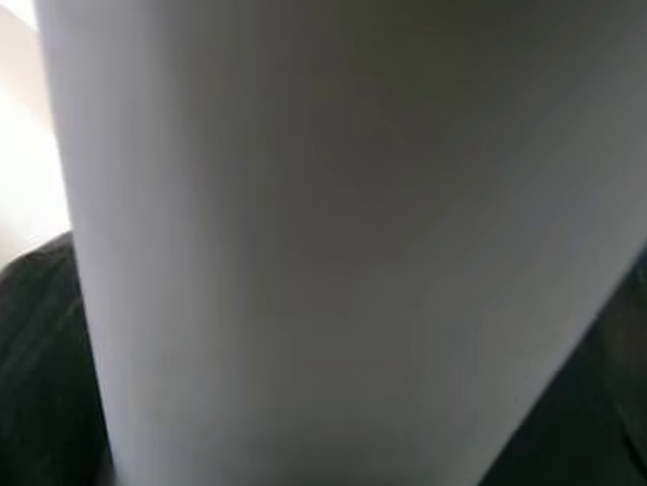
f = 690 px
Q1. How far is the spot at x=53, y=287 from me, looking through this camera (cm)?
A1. 6.6 cm

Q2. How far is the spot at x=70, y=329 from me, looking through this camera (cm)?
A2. 6.3 cm

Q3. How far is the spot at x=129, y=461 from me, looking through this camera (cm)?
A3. 6.5 cm

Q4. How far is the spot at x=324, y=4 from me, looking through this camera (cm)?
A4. 4.4 cm

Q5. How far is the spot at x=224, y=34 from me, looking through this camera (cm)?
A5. 4.7 cm

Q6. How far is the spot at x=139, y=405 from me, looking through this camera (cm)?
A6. 6.1 cm

